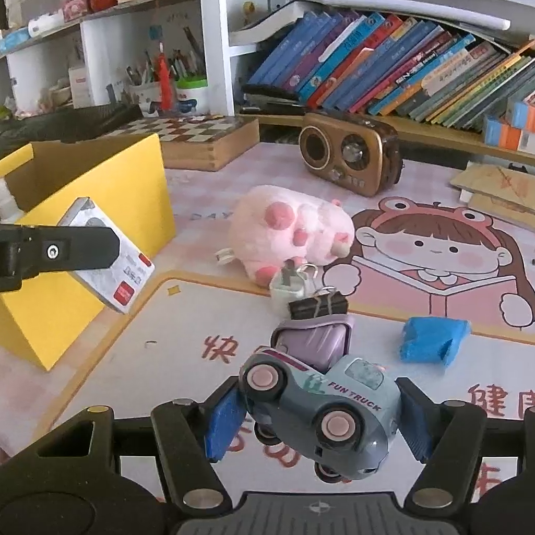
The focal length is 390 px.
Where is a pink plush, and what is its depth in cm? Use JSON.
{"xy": [289, 232], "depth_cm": 30.9}
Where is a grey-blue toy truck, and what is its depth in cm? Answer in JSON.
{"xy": [325, 409], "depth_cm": 10.7}
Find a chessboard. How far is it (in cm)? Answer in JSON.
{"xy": [184, 138], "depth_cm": 54.2}
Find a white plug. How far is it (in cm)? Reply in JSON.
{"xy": [286, 284], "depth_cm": 29.9}
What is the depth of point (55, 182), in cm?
41.6
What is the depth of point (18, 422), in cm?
22.0
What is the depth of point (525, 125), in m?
0.508
